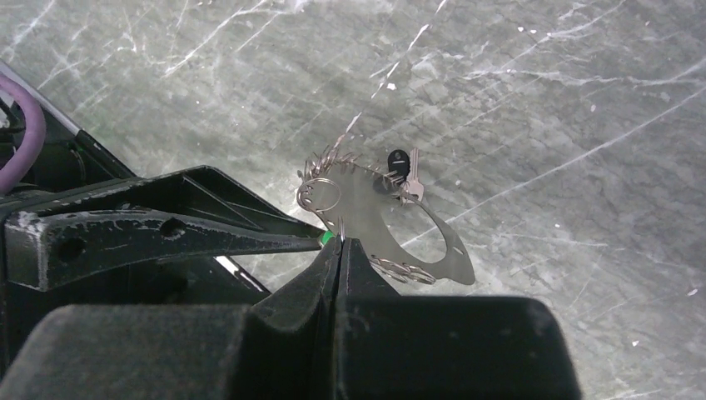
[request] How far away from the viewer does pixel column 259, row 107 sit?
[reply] 0.373 m
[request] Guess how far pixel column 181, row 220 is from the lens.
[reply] 0.139 m
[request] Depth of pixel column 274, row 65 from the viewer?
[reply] 0.363 m
